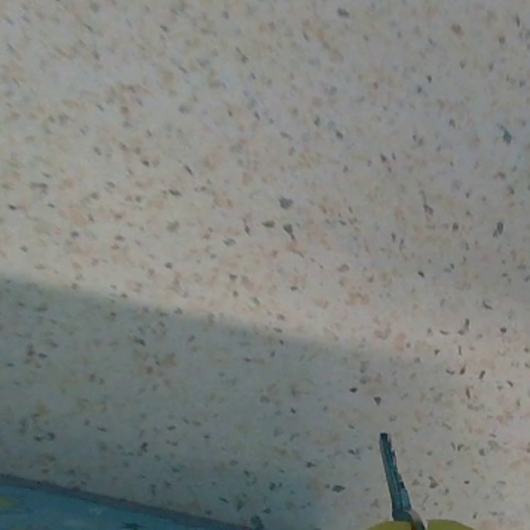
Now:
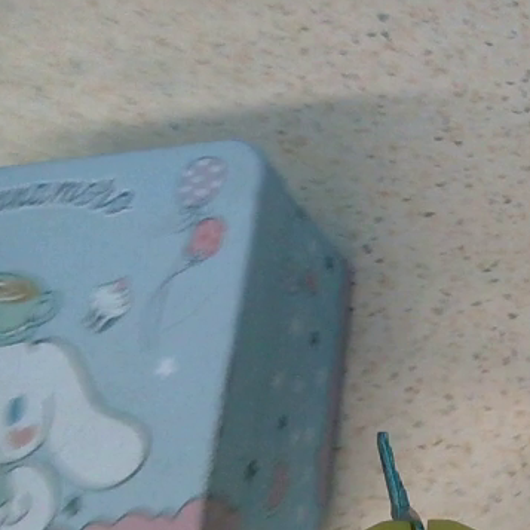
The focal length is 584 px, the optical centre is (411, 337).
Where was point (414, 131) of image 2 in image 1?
[323, 374]
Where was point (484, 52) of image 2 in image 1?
[415, 284]
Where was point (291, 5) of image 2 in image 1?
[155, 151]
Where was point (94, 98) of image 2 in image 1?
out of view
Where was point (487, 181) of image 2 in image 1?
[411, 456]
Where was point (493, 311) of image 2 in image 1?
out of view
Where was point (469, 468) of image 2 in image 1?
out of view
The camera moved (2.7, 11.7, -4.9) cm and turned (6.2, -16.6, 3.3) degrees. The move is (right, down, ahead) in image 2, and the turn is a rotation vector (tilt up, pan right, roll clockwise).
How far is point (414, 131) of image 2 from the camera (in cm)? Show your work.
In image 1: (323, 374)
Lens distortion: small
Without the rotation = (323, 374) rotated by (-6.2, 16.6, -3.3) degrees = (498, 439)
Shift in y = 439 − 131 = 308 px
Pixels from centre = 439 − 337 = 102 px
Depth = (focal length × move down − pixels from centre × move ahead) / shift = (584 × 11.7 − 102 × (-4.9)) / 308 = (6832.8 − (-499.8)) / 308 = 7332.6 / 308 = 23.8 cm
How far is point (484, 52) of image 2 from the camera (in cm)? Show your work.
In image 1: (415, 284)
Lens distortion: small
Without the rotation = (415, 284) rotated by (-6.2, 16.6, -3.3) degrees = (588, 342)
Shift in y = 342 − 52 = 290 px
Pixels from centre = 342 − 337 = 5 px
Depth = (focal length × move down − pixels from centre × move ahead) / shift = (584 × 11.7 − 5 × (-4.9)) / 290 = (6832.8 − (-24.5)) / 290 = 6857.3 / 290 = 23.6 cm
